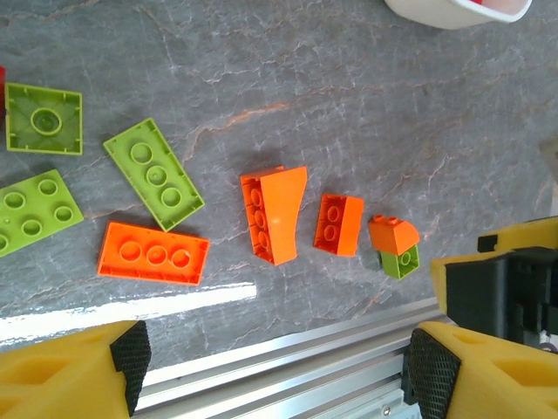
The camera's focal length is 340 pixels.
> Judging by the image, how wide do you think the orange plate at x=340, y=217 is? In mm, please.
36
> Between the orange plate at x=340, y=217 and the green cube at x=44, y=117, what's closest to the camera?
green cube
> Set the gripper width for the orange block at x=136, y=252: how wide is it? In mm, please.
32
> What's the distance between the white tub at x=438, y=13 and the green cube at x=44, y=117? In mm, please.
309
